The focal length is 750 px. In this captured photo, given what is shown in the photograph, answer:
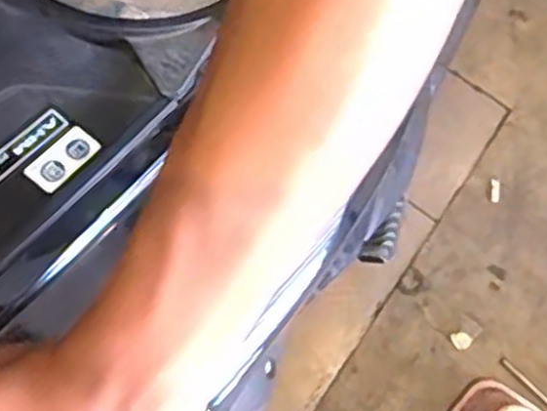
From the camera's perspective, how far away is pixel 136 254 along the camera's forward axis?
23.2 centimetres

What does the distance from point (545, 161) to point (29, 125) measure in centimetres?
92.3

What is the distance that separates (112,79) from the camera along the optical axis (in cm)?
34.5

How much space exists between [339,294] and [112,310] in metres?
0.866

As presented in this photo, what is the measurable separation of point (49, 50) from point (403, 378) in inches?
32.27

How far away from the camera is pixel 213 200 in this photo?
0.728 feet

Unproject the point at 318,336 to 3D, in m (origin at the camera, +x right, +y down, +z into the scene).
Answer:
(0.065, 0.185, 1.075)

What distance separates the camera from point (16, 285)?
0.995 ft

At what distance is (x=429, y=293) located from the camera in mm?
1064

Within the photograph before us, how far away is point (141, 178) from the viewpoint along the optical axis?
1.063 ft

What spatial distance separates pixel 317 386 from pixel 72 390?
33.50 inches

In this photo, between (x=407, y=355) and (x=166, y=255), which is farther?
(x=407, y=355)

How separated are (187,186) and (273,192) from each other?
0.025 meters

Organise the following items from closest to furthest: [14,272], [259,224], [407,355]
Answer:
[259,224], [14,272], [407,355]

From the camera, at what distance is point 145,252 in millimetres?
230

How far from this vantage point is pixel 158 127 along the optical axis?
0.334 m

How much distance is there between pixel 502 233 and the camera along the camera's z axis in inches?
42.52

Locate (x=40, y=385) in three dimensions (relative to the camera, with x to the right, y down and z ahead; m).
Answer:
(-0.072, 0.056, 0.243)

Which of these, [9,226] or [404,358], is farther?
[404,358]

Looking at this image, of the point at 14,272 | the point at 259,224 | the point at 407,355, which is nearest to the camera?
the point at 259,224

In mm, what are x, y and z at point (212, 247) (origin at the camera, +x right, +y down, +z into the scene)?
(-18, 12, 226)

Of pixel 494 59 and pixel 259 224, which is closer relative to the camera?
pixel 259 224
